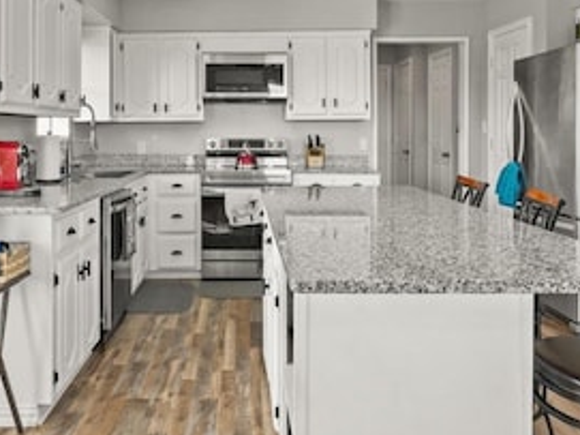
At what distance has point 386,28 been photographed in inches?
220

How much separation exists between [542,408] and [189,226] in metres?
3.64

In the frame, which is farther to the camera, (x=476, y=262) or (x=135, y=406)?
(x=135, y=406)

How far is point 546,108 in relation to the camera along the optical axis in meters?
3.98

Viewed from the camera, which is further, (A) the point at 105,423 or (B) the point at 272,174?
(B) the point at 272,174

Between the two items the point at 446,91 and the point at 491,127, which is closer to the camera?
the point at 491,127

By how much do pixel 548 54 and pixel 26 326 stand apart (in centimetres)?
344

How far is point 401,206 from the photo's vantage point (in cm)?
274

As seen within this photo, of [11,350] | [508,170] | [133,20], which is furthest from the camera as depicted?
[133,20]

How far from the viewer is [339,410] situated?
1.61 metres

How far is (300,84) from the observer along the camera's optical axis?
5.34 meters

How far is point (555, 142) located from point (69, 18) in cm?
317

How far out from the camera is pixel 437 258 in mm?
1702

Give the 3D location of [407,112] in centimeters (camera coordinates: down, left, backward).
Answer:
(-137, -148, -773)

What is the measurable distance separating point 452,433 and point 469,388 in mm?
120

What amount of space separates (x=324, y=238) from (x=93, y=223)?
1763 millimetres

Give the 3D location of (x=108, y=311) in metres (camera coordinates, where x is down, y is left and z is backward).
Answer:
(0.53, 1.07, -3.58)

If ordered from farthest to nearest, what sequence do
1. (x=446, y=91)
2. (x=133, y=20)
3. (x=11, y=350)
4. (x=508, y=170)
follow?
1. (x=446, y=91)
2. (x=133, y=20)
3. (x=508, y=170)
4. (x=11, y=350)

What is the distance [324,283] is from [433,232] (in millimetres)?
775

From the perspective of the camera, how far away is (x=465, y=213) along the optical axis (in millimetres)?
2591

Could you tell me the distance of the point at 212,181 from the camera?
5.09m

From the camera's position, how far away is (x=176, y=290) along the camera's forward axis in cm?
480

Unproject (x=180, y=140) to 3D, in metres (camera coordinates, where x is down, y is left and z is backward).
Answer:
(-0.74, 1.03, -5.60)
